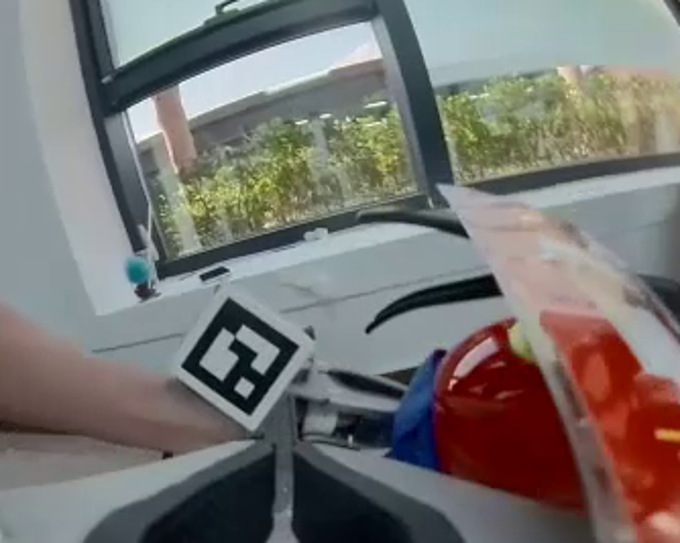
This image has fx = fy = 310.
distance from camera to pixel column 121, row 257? 787 mm
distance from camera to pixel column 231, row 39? 748 mm
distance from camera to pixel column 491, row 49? 843 mm
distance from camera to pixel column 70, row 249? 593 mm
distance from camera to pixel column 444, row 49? 839 mm
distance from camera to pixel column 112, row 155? 774 mm
